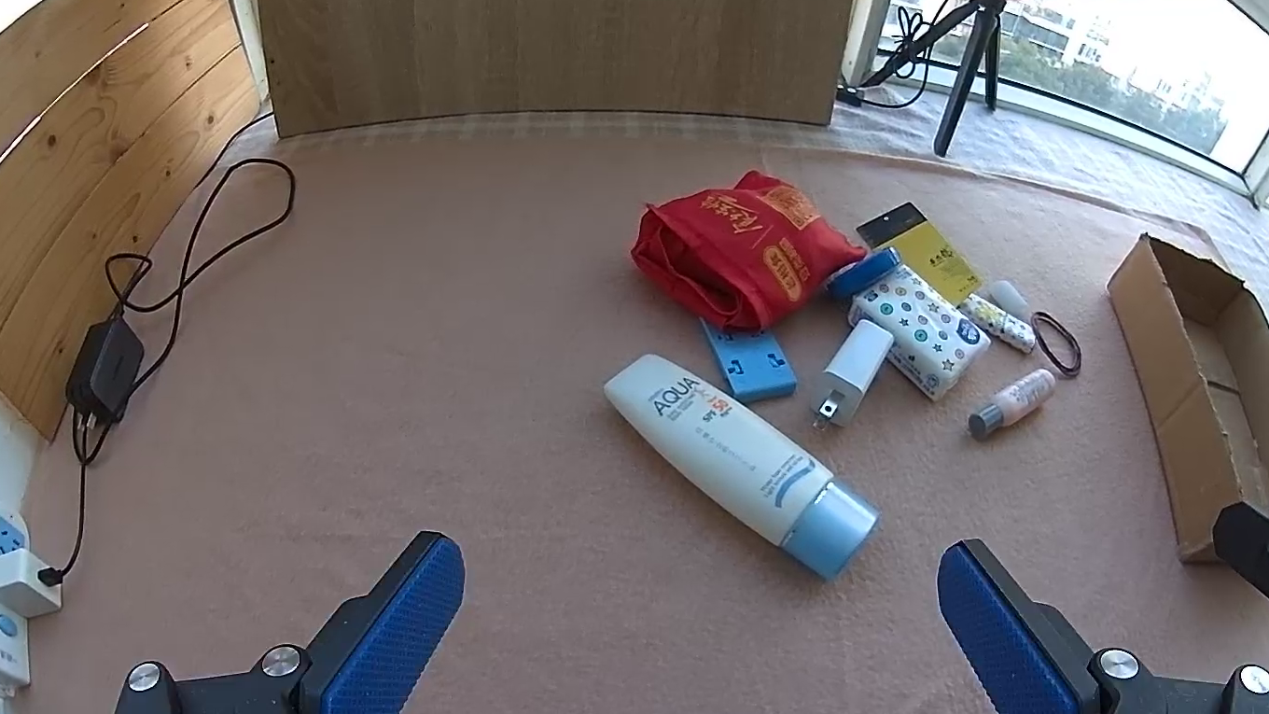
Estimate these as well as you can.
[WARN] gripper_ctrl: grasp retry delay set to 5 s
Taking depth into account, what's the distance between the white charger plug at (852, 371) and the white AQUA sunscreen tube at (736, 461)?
3.0 inches

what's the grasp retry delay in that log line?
5 s

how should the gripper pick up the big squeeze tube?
Grip it gently across the body so it doesn't get squeezed too hard.

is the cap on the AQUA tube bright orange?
No, the cap is light blue.

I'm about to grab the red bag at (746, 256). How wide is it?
3.9 inches

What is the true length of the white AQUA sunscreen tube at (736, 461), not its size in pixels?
5.6 inches

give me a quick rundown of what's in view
A pinkish-beige carpet holds a loose cluster of small items, including a folded red bag, a tube, a charger, a tissue-style pack and a dark hair tie, with an open cardboard box to the right. A black power adapter and its cable lie along the wooden panel on the left, and tripod legs stand near a window at the back. Two gripper fingers with blue pads show at the bottom.

